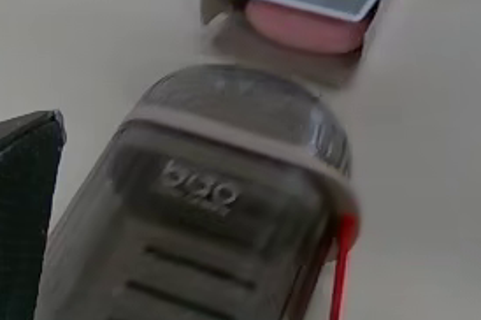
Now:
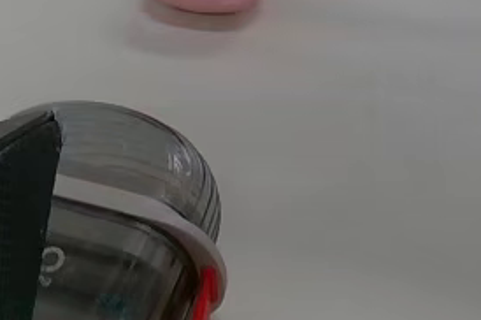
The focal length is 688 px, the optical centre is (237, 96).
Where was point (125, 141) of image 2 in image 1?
[272, 101]
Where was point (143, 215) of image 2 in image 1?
[296, 162]
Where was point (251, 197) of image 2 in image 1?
[367, 163]
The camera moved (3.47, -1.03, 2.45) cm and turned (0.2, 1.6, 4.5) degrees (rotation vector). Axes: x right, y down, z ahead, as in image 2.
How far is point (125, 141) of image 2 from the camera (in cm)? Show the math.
In image 1: (272, 101)
Lens distortion: small
Without the rotation = (272, 101) rotated by (-0.2, -1.6, -4.5) degrees = (253, 101)
Shift in x = 253 − 125 = 128 px
Pixels from centre = 253 − 237 = 16 px
Depth = (focal length × move right − pixels from centre × move ahead) ÷ shift = (688 × 3.47 − 16 × 2.45) ÷ 128 = (2387.36 − 39.2) ÷ 128 = 2348.16 ÷ 128 = 18.3 cm
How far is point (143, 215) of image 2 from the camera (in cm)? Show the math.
In image 1: (296, 162)
Lens distortion: small
Without the rotation = (296, 162) rotated by (-0.2, -1.6, -4.5) degrees = (282, 160)
Shift in x = 282 − 143 = 139 px
Pixels from centre = 282 − 237 = 45 px
Depth = (focal length × move right − pixels from centre × move ahead) ÷ shift = (688 × 3.47 − 45 × 2.45) ÷ 139 = (2387.36 − 110.25) ÷ 139 = 2277.11 ÷ 139 = 16.4 cm
